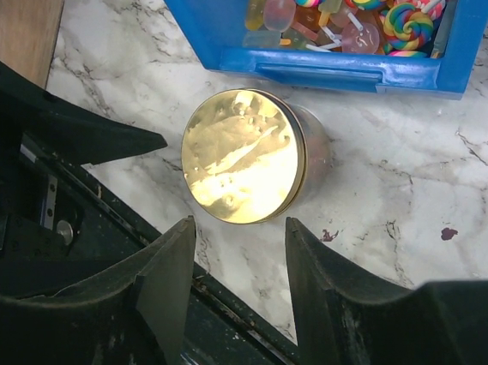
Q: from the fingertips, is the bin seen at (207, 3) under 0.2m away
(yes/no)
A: yes
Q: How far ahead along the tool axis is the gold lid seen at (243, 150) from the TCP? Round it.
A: about 6cm
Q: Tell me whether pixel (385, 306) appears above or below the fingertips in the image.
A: below
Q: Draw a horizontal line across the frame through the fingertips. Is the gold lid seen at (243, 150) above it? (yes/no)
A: yes
